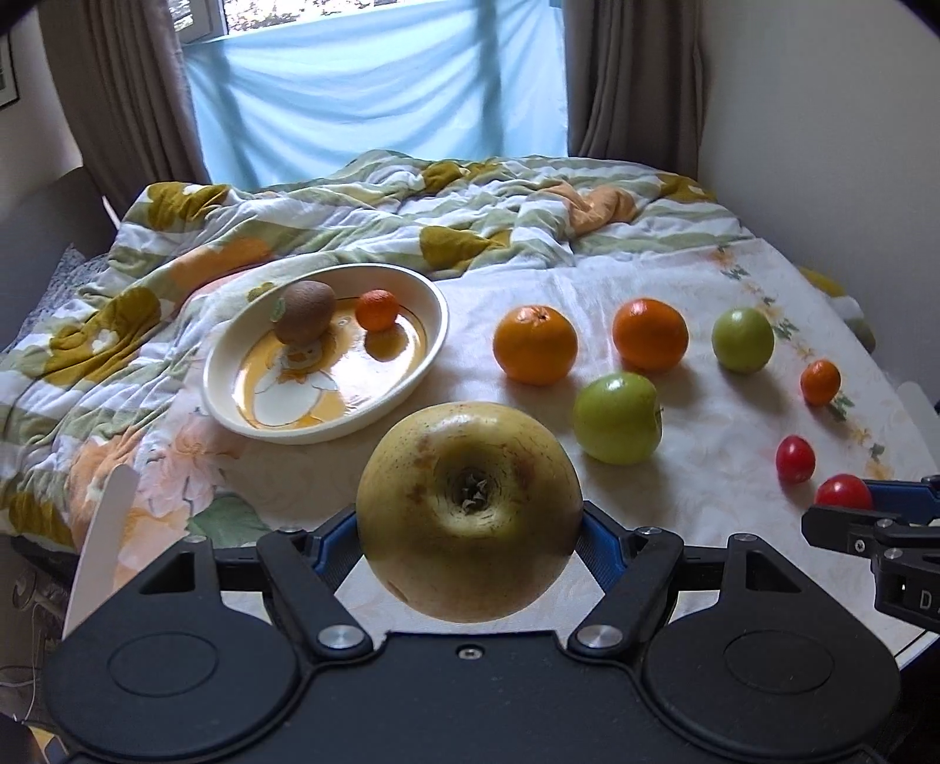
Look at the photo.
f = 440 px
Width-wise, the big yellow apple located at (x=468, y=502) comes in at 0.061 meters.
